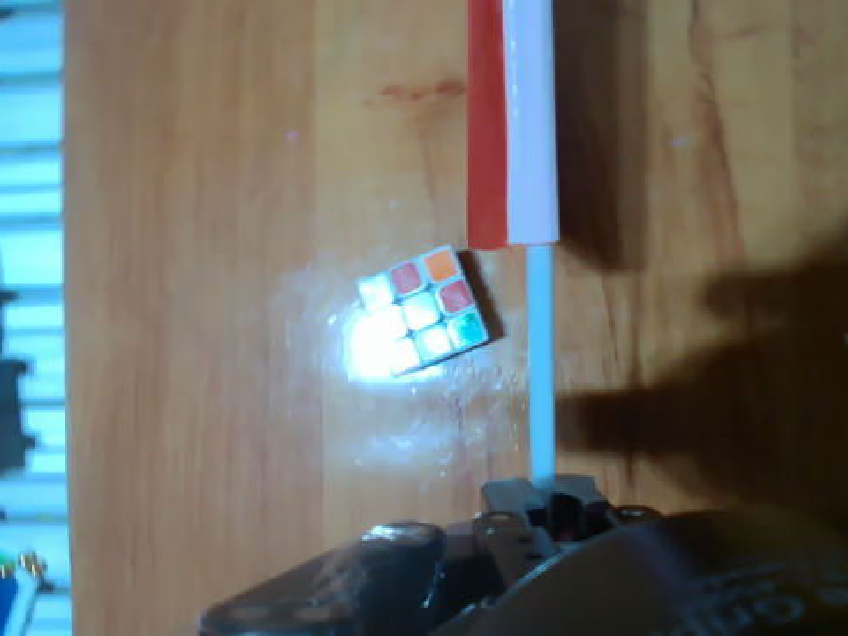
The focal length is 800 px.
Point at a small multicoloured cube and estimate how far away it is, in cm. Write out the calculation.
Position in the image: (419, 302)
Opposite edges: (401, 263), (441, 361)
Span in pixels = √((441 - 401)² + (361 - 263)²) = 106 px
Actual span ≈ 5.8 cm
Distance from the camera = focal length × actual span / span in pixels = 800 × 5.8 / 106 = 43.8 cm
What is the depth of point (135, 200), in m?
0.501
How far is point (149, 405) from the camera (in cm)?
49.6
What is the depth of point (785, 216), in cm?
44.9
